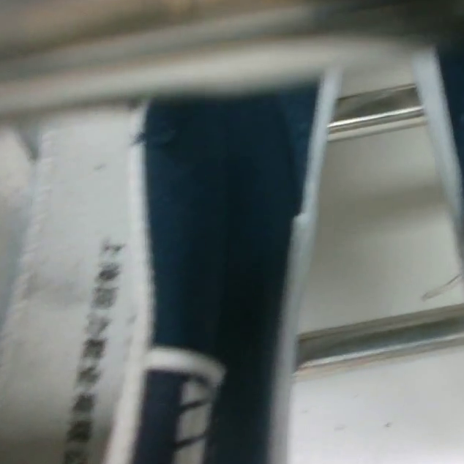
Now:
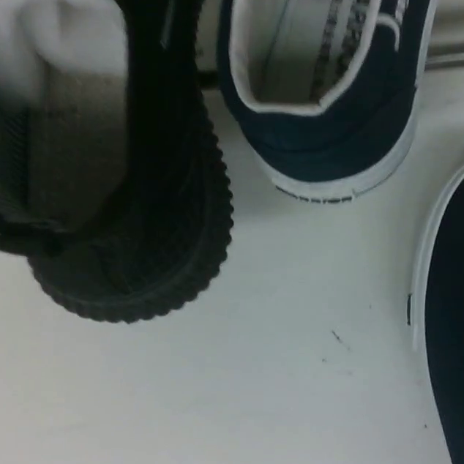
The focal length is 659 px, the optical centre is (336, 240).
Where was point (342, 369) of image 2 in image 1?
out of view
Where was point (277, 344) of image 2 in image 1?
out of view
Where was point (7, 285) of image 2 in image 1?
out of view
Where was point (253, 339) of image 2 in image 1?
out of view
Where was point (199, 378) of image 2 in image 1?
out of view
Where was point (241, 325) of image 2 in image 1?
out of view
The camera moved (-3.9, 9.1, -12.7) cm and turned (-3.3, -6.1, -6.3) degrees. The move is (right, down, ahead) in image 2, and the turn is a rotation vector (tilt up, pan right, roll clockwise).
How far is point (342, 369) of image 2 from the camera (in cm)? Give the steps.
Match in image 1: out of view, so can't triangulate
Depth by eye: about 34.6 cm
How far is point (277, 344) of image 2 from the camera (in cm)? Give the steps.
Match in image 1: out of view, so can't triangulate
Depth by eye: about 35.4 cm
